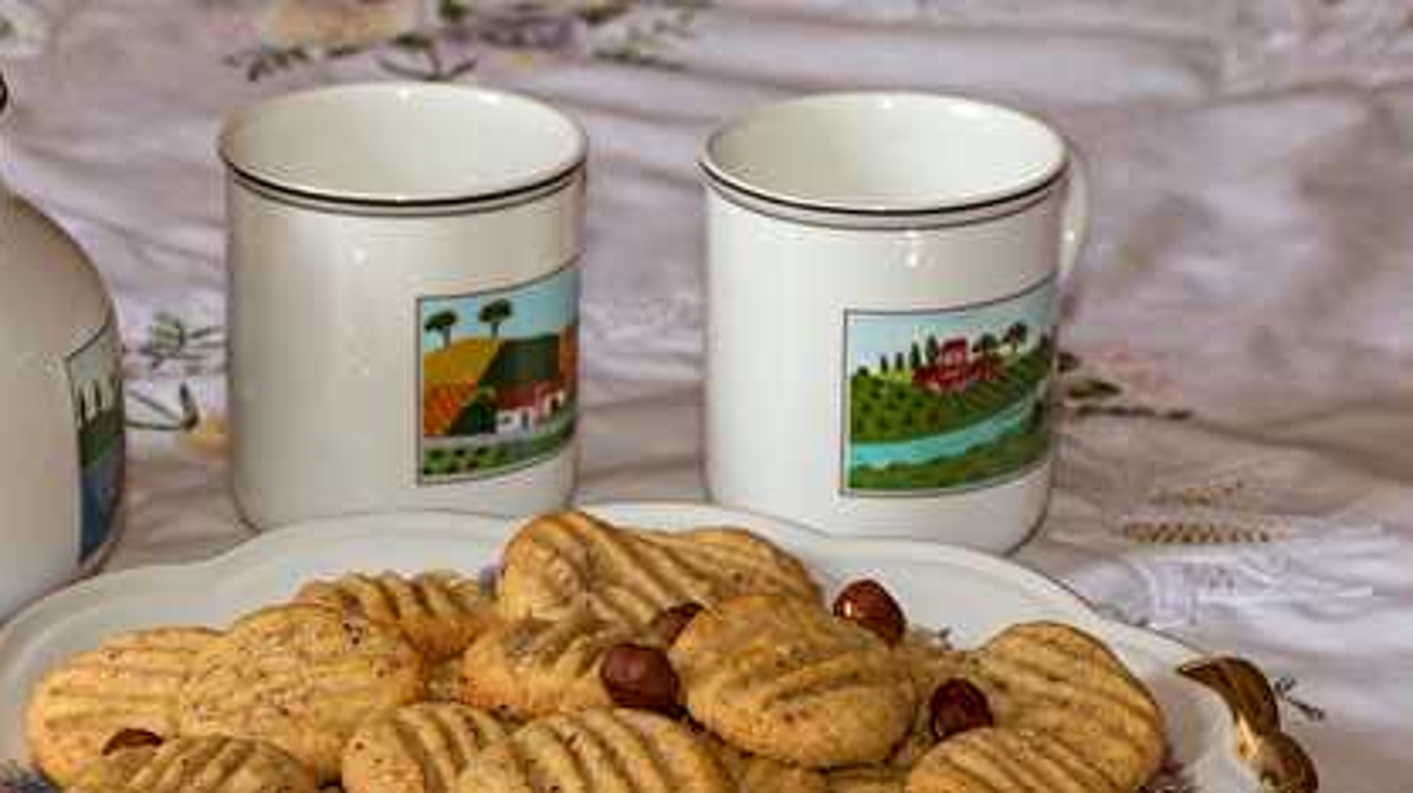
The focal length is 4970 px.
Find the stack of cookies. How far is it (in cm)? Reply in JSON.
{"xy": [594, 787], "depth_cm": 97.8}
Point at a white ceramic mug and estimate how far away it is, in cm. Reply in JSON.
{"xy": [889, 313], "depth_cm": 114.6}
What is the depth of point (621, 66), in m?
1.474
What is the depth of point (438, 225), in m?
1.142
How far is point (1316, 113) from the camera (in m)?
1.426
